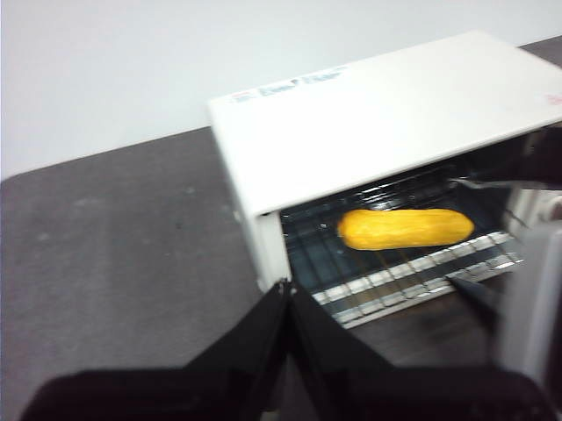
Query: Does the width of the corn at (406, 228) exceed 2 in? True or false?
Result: false
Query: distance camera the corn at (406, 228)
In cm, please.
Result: 39.1
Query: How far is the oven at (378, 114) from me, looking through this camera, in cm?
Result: 38.0
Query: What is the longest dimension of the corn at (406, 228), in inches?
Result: 5.4
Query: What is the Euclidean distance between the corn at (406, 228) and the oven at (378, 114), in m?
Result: 0.114
